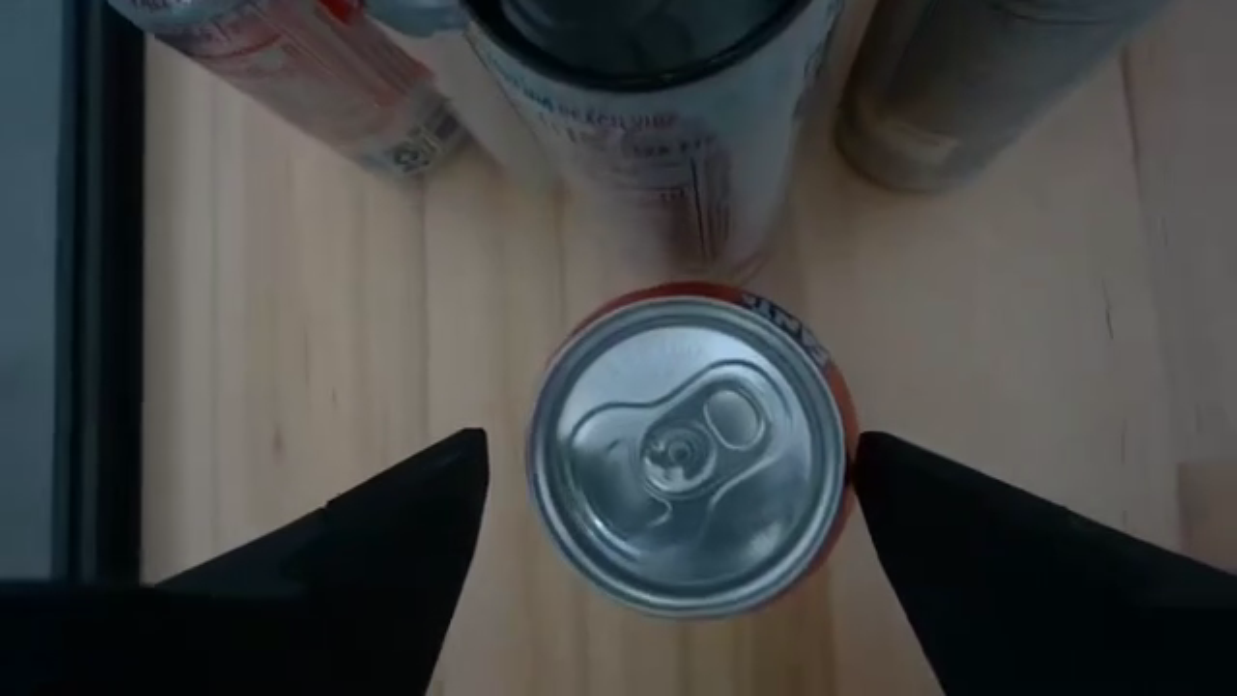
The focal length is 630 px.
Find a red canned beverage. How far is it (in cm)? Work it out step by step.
Location: (692, 432)
Edge pixels: (676, 617), (706, 284)
Size in pixels = √((706 - 676)² + (617 - 284)²) = 334 px
Physical size ≈ 5.3 cm
Depth = focal length · physical size / size in pixels = 630 · 5.3 / 334 = 10.0 cm
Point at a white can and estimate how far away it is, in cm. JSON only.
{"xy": [667, 134], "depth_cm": 8.7}
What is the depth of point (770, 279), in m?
0.22
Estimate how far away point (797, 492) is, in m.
0.10
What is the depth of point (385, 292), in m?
0.24
